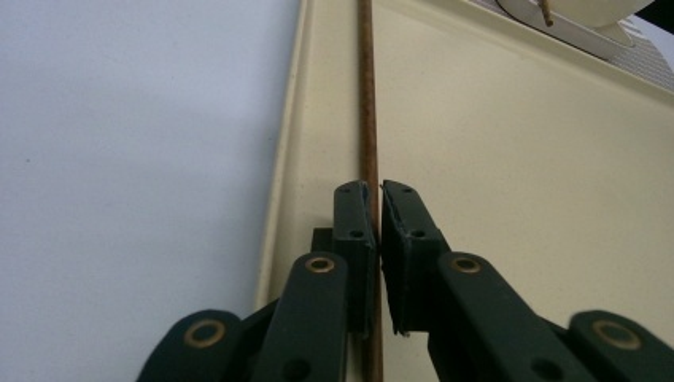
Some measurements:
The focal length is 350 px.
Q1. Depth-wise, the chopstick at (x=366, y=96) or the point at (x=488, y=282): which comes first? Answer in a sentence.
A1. In the depth comparison of the chopstick at (x=366, y=96) and the point at (x=488, y=282), the closer one is the point at (x=488, y=282).

